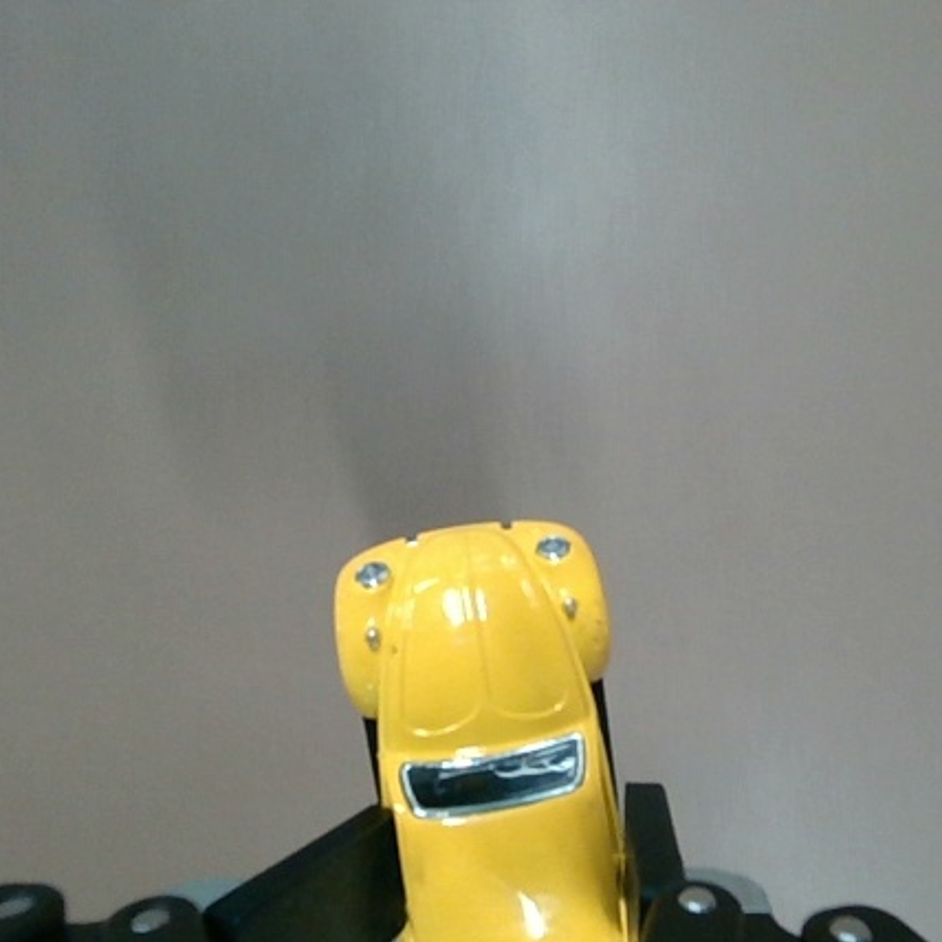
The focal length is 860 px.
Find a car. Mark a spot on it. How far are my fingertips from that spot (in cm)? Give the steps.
Where the fingertips would meet: at (510, 860), depth ≈ 16.4 cm
Car: at (472, 626), depth ≈ 13.8 cm
Forward = object depth - fingertip depth = 13.8 - 16.4 = -2.6 cm
Right of the fingertips ≈ -0.4 cm
Down from the fingertips ≈ -4.8 cm
Distance = sqrt(forward^2 + right^2 + down^2) = sqrt((-2.6)^2 + (-0.4)^2 + (-4.8)^2) = 5.5 cm
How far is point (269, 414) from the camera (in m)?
0.299
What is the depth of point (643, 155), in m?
0.293
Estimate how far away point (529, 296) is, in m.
0.295
